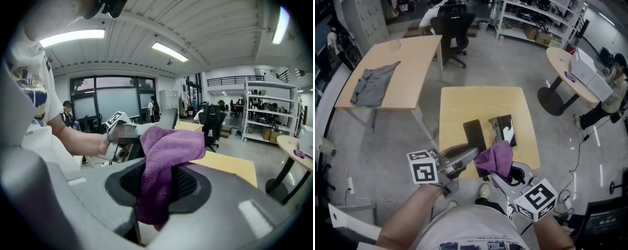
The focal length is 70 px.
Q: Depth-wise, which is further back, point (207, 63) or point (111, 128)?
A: point (207, 63)
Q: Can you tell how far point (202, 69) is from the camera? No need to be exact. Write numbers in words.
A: two hundred fifty-two centimetres
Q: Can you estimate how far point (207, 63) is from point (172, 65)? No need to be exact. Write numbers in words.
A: one hundred forty-nine centimetres
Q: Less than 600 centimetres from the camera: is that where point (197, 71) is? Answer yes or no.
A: yes
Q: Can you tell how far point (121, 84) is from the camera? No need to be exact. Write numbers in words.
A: two hundred fifty-nine centimetres
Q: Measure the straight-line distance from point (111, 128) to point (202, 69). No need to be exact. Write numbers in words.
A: three hundred ninety-two centimetres
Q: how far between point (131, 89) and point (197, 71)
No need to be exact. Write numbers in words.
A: three hundred six centimetres
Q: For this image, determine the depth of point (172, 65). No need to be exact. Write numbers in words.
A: two hundred sixty-nine centimetres
